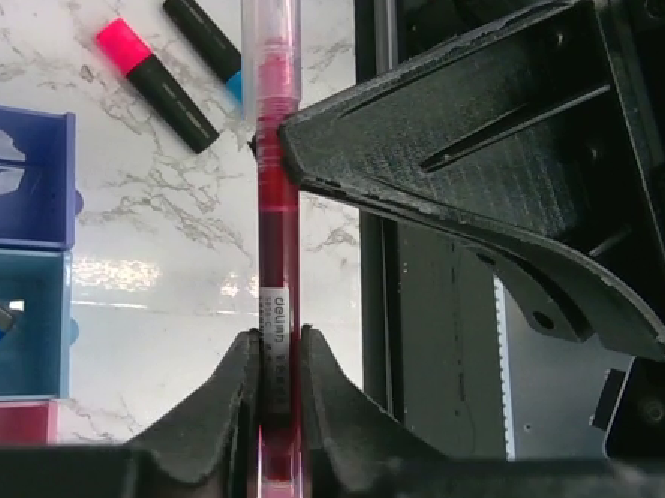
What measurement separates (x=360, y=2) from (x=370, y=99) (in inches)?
18.40

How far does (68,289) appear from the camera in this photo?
11.14 inches

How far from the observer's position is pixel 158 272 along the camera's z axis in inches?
15.40

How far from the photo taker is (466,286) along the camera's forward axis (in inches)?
21.49

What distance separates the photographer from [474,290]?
1.803 ft

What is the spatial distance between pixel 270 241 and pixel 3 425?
27.0 centimetres

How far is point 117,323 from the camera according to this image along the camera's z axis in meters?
0.37

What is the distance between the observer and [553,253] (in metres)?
0.15

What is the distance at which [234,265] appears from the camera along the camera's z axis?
0.42 metres

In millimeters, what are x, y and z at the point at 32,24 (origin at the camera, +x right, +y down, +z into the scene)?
(-199, -149, 378)

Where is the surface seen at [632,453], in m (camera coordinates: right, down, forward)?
(0.099, 0.068, 0.199)

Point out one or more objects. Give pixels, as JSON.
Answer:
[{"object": "joined rectangular plastic bins", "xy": [23, 232]}]

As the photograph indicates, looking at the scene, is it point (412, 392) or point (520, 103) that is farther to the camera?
point (412, 392)

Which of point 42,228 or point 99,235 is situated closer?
point 42,228

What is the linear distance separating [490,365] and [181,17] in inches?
15.46

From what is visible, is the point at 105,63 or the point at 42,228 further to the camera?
the point at 105,63

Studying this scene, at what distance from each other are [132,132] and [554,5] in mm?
323

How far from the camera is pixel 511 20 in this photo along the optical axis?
0.464 ft
